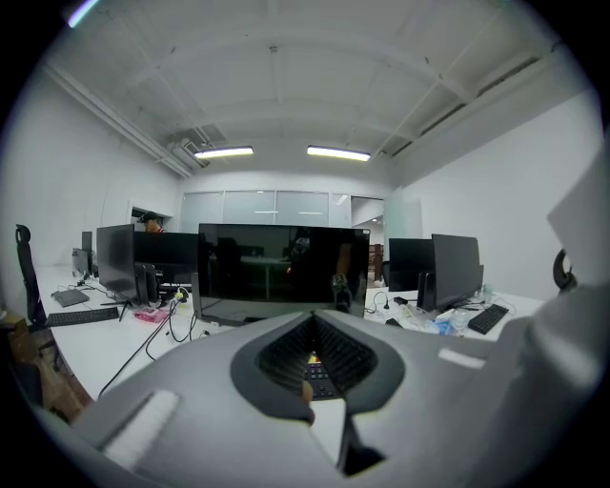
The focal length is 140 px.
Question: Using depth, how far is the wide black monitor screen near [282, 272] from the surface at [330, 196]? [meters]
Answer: 2.86 m

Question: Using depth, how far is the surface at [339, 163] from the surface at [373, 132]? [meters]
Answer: 1.01 m

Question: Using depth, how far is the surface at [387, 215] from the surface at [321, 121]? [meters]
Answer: 2.45 m

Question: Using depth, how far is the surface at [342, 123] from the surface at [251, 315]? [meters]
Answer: 3.36 m

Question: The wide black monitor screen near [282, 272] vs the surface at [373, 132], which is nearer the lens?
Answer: the wide black monitor screen near [282, 272]

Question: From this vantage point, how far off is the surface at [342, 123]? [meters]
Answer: 2.33 m

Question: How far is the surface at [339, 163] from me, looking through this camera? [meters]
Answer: 3.08 m

